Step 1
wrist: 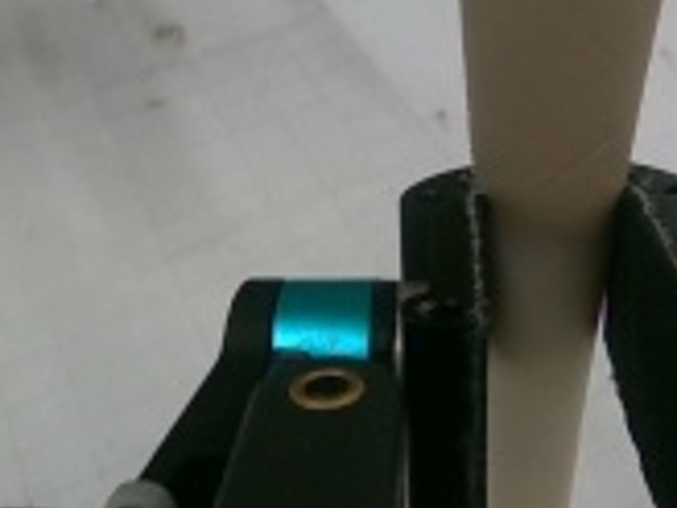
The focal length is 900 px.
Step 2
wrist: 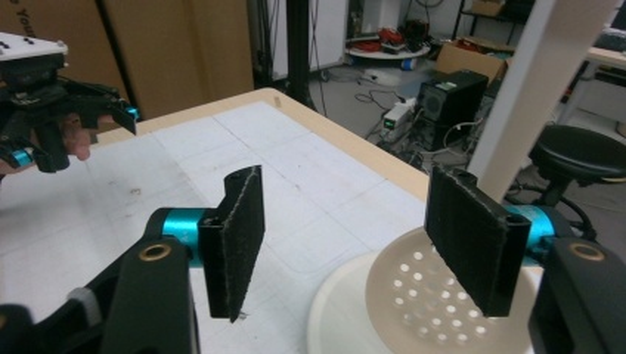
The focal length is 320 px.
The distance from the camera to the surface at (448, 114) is 1.639 metres.
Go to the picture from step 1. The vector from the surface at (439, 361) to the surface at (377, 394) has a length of 0.011 metres.
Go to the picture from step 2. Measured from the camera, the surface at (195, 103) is 1.947 metres away.
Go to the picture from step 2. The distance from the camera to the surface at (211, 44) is 1.840 metres.
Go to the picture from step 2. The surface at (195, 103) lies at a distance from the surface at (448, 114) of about 1.443 metres.
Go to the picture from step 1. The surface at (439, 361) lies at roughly 0.074 metres from the camera.
